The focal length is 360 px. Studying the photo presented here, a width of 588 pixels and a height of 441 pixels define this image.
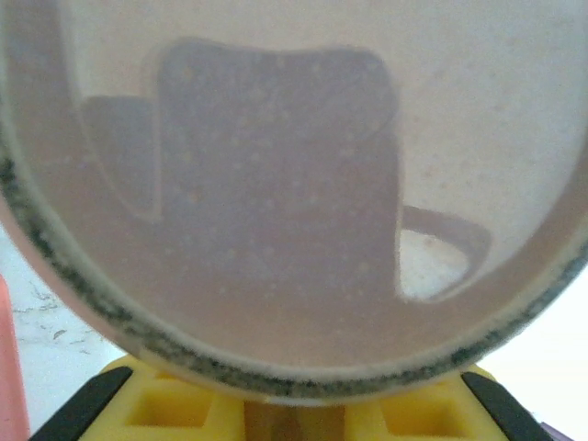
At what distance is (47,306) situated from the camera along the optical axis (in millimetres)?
343

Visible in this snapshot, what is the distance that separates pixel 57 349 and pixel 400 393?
0.379m

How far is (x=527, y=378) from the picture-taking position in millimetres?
512

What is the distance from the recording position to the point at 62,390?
1.065 ft

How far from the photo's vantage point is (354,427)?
50 millimetres

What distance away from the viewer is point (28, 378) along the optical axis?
30.4 cm

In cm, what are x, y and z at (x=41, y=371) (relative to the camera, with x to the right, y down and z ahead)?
(-22.2, 13.5, 31.5)

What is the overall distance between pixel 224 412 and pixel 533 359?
607 mm

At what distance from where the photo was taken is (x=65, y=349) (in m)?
0.343

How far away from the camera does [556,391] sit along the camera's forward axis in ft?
1.649

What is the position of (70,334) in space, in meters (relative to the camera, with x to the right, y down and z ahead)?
(-0.220, 0.115, 0.352)

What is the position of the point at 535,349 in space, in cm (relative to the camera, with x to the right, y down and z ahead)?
(35.1, 18.9, 51.5)

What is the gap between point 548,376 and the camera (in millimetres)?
505

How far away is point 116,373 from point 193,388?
1.5cm

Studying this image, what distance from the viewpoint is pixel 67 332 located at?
35.1 cm

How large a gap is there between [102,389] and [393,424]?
0.047m
